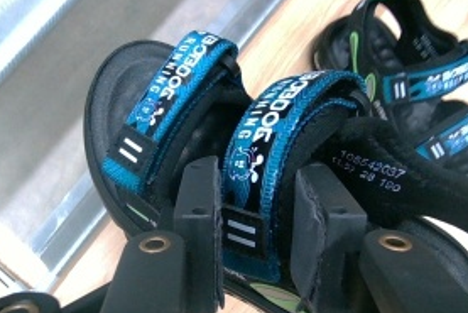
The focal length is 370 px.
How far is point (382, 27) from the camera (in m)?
0.312
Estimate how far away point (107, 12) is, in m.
0.355
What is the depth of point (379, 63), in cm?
27.0
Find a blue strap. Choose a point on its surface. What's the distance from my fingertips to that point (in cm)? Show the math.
Where the fingertips would meet: at (244, 180), depth ≈ 10.8 cm
Blue strap: at (179, 83), depth ≈ 12.7 cm
Forward = object depth - fingertip depth = 12.7 - 10.8 = 1.9 cm
Right of the fingertips ≈ -2.1 cm
Down from the fingertips ≈ -3.4 cm
Total distance = √(forward² + right² + down²) = √(1.9² + (-2.1)² + (-3.4)²) = 4.4 cm
